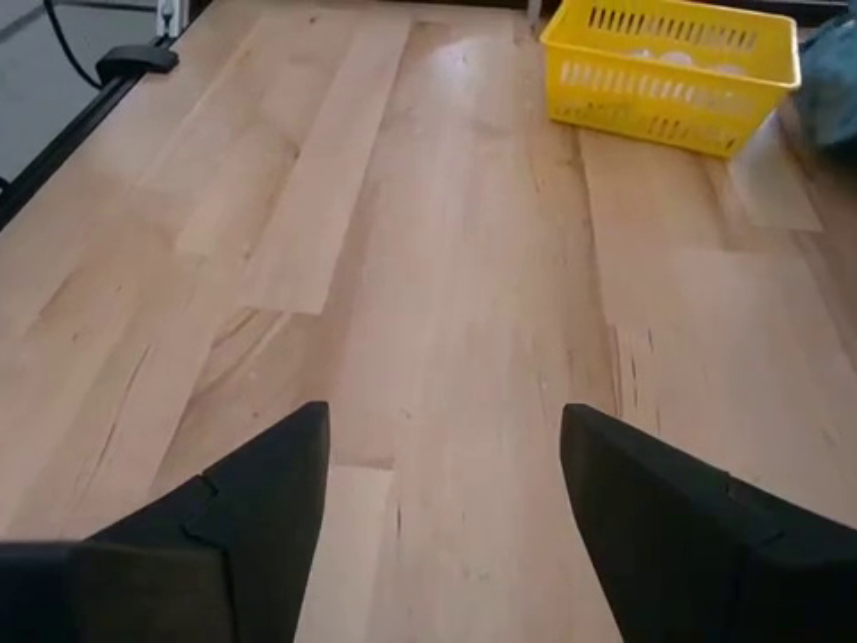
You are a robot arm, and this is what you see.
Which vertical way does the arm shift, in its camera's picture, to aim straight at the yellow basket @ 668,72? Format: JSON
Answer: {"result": "up"}
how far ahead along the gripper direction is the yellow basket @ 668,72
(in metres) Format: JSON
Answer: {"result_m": 0.289}
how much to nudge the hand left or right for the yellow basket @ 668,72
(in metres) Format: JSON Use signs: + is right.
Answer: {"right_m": 0.152}
